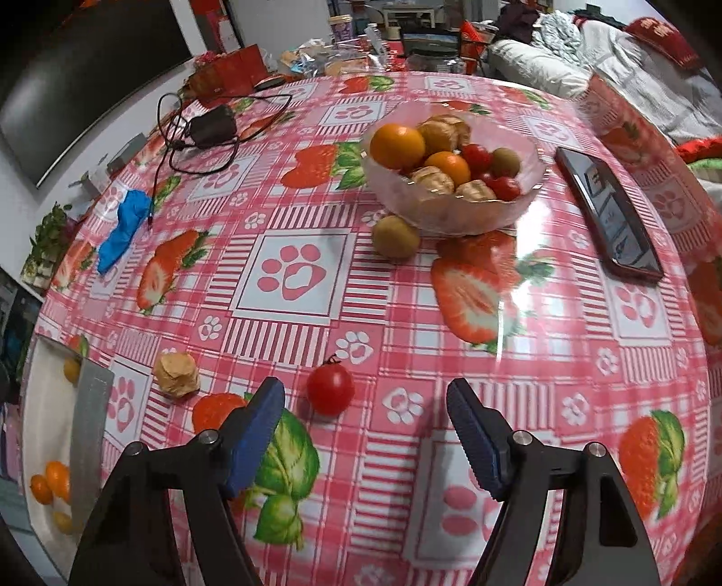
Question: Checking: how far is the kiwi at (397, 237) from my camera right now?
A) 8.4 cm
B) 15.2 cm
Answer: B) 15.2 cm

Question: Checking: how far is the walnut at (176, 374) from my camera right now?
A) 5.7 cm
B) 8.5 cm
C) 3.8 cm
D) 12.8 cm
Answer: D) 12.8 cm

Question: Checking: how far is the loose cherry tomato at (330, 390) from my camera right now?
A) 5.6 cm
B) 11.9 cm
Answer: B) 11.9 cm

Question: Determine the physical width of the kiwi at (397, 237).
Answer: 3.0 cm

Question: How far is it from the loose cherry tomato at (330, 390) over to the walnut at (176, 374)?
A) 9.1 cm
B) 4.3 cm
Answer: A) 9.1 cm

